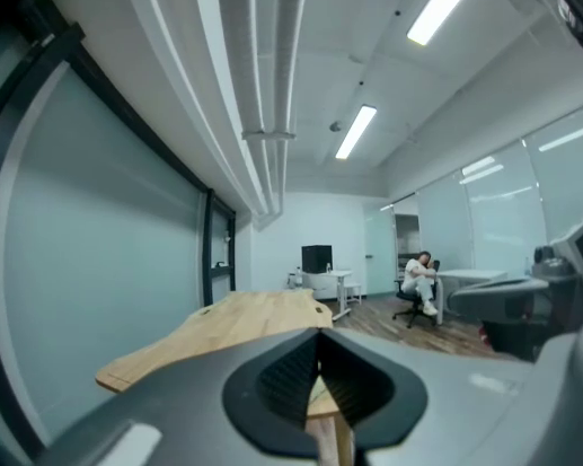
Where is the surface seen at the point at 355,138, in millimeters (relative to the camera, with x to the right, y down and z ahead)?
(1054, -1646, 2586)

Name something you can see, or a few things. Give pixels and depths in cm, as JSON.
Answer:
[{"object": "table", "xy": [235, 317], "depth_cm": 85.5}, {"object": "seated person", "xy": [417, 283], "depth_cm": 211.6}]

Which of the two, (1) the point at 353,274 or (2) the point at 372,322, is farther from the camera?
(1) the point at 353,274

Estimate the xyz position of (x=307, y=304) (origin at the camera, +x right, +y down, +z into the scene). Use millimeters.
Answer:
(101, 485, 1094)

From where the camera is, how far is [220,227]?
8.049ft

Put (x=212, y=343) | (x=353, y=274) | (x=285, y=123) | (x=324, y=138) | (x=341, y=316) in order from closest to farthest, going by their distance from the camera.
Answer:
(x=212, y=343) → (x=285, y=123) → (x=341, y=316) → (x=324, y=138) → (x=353, y=274)

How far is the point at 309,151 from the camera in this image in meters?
3.940

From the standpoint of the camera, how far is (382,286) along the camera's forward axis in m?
3.971

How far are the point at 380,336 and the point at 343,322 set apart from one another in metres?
0.795

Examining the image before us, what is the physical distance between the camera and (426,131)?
2787 mm

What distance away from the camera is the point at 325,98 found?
2390mm

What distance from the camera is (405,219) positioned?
4113 millimetres

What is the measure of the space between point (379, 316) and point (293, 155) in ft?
13.319

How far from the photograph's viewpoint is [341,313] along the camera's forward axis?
2.763 m

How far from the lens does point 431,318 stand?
1.937m

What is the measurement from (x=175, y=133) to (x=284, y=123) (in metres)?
0.760

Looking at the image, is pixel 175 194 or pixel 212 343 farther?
pixel 175 194

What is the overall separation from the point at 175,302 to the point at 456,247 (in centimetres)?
408.8
